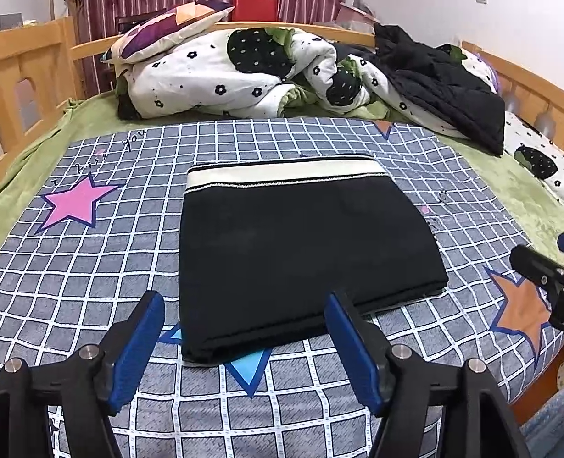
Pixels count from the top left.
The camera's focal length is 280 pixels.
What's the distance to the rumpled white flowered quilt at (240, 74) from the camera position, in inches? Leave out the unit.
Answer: 23.6
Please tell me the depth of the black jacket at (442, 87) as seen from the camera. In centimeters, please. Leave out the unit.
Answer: 74.5
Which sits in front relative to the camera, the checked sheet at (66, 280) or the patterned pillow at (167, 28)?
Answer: checked sheet
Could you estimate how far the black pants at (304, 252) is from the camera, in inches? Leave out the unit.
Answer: 12.3
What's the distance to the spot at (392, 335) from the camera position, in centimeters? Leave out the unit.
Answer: 27.8
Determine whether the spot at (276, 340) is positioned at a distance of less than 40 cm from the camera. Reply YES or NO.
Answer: YES.
